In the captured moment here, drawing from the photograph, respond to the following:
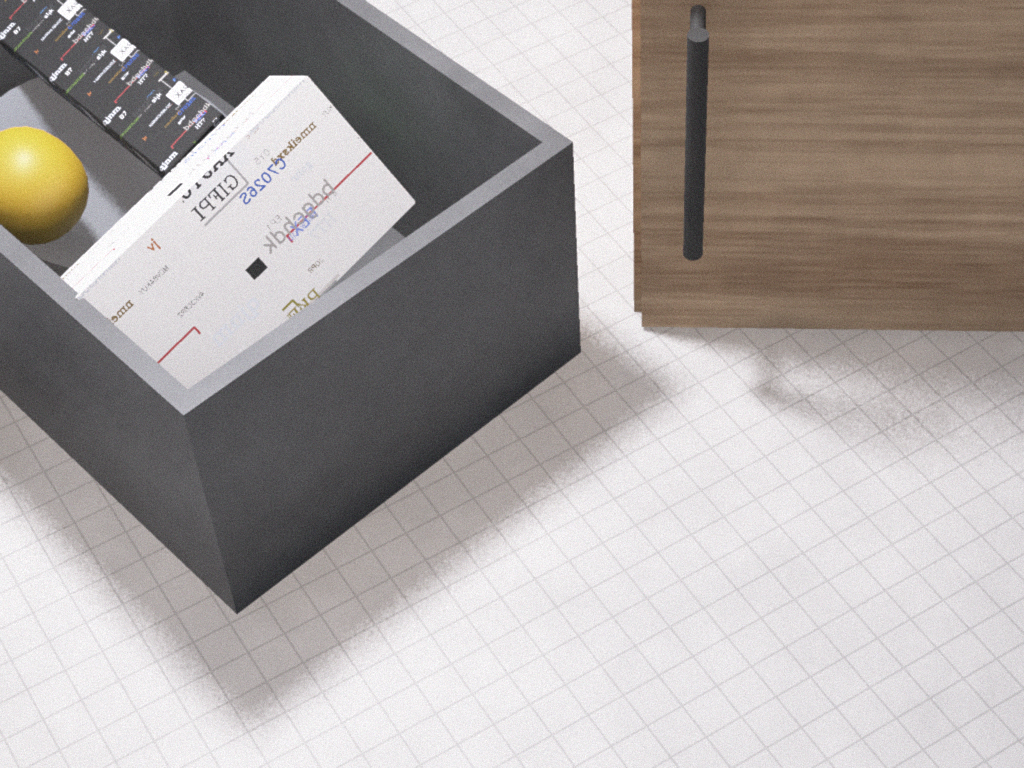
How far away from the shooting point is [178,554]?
3.761 ft

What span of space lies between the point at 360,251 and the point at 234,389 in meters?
0.130

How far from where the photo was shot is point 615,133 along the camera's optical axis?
135.3 cm

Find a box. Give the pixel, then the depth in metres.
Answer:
(242, 231), 1.078 metres

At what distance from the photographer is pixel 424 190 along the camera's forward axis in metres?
1.241

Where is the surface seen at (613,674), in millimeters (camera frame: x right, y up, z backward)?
(53, -151, -1090)

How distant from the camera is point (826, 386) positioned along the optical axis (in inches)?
47.56

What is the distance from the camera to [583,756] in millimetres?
1060

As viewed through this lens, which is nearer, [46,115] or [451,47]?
[46,115]

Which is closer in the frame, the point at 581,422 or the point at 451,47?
the point at 581,422

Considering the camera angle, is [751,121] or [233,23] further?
[233,23]

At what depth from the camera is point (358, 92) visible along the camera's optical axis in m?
1.233

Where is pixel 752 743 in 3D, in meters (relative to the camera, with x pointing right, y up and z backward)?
(0.122, -0.182, -1.060)

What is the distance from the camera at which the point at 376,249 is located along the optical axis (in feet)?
4.240

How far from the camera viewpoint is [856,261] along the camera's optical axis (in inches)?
46.72

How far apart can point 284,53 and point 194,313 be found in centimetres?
26.5

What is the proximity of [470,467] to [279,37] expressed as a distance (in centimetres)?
29.7

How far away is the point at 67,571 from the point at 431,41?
471 mm
